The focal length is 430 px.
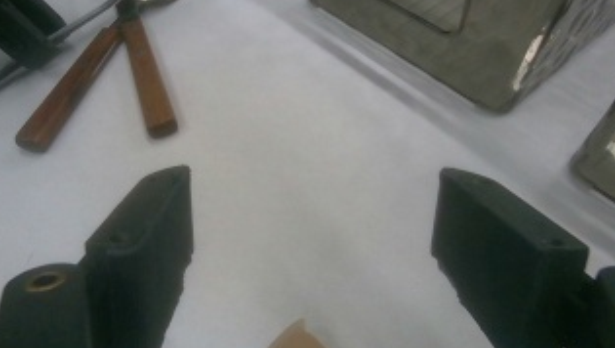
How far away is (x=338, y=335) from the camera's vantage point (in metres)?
0.163

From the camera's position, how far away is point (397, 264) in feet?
0.586

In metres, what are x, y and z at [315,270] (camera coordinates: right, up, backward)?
(0.003, -0.040, -0.178)

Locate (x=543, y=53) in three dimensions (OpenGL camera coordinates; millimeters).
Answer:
(104, 53, -194)

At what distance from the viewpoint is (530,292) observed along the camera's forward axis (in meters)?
0.072

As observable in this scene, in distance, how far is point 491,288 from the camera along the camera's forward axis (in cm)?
8.3

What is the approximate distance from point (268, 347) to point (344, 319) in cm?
3.1

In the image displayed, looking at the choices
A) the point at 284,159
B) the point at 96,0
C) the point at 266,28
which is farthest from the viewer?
the point at 96,0

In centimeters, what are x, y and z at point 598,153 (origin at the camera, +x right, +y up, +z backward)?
(12.0, 0.9, -18.5)

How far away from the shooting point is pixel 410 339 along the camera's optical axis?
0.162 metres

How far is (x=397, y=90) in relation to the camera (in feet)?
0.769

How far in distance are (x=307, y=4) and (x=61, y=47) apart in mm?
166

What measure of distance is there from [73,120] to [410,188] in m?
0.187

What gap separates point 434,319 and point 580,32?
6.24 inches

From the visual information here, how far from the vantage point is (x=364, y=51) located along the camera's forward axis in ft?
0.830

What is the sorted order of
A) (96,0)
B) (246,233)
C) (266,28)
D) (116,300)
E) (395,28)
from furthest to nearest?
(96,0) → (266,28) → (395,28) → (246,233) → (116,300)

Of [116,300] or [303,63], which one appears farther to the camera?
[303,63]

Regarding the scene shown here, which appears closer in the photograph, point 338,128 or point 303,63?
point 338,128

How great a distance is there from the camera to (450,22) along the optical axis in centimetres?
21.2

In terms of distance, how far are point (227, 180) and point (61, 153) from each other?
0.310 feet

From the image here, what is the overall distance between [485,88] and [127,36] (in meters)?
0.208

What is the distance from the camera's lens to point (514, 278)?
0.249ft

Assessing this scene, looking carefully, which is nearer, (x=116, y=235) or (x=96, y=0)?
(x=116, y=235)
